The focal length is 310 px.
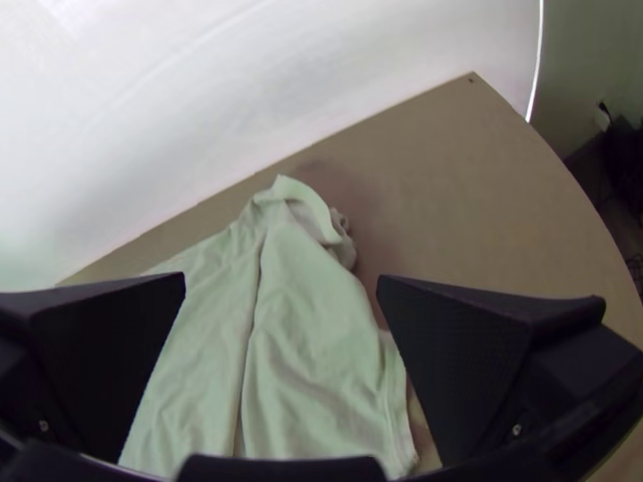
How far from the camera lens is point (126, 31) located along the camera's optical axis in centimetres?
24.3

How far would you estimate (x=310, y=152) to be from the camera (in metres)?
0.445

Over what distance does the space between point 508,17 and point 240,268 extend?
0.637 metres

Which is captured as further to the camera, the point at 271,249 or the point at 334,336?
the point at 271,249

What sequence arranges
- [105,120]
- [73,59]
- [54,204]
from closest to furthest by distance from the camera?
[73,59], [105,120], [54,204]

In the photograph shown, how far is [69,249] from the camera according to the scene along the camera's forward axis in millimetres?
505

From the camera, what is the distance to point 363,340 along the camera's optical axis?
11.78 inches

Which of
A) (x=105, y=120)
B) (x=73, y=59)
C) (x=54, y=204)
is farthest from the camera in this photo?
(x=54, y=204)

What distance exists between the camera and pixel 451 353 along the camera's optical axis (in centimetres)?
7.0

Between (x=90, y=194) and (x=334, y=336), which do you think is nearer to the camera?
(x=334, y=336)

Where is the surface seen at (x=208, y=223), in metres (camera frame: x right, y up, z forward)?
(-0.176, 0.025, 0.457)

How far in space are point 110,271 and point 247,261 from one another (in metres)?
0.331

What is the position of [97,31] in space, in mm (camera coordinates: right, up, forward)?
(-260, 244, 225)

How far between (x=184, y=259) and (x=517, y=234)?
1.508ft

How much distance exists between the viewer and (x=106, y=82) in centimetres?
28.5

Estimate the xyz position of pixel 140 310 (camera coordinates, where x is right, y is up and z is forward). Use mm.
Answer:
(-48, -20, 71)

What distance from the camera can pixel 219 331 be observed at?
14.44 inches

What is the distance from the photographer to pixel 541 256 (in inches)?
10.93

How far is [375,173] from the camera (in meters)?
0.393

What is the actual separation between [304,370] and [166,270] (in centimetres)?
27.9

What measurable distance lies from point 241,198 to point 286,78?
7.54 inches

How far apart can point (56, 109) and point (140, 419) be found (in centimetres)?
47.2

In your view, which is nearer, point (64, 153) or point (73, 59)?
point (73, 59)
